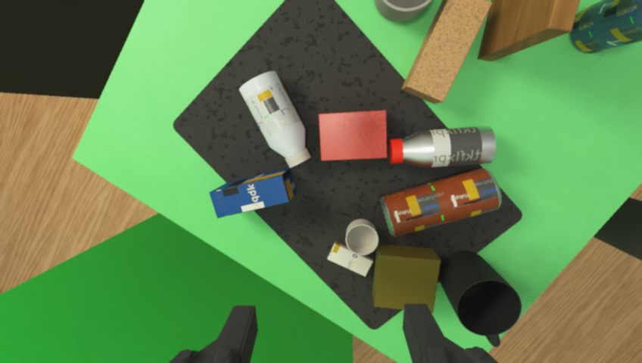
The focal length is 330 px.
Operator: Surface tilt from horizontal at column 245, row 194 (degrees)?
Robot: 0 degrees
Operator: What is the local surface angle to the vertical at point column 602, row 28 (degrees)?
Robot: 0 degrees
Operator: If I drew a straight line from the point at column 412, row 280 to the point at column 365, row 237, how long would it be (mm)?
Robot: 81 mm
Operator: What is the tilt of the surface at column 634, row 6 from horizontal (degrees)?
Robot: 90 degrees
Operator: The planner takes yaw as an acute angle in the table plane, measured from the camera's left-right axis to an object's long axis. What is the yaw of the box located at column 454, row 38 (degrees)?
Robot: 67 degrees
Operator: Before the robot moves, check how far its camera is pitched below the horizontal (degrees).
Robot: 78 degrees
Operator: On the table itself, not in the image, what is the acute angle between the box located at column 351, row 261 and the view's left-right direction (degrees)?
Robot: 24 degrees
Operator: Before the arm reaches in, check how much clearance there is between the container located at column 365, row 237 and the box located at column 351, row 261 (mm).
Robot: 6 mm
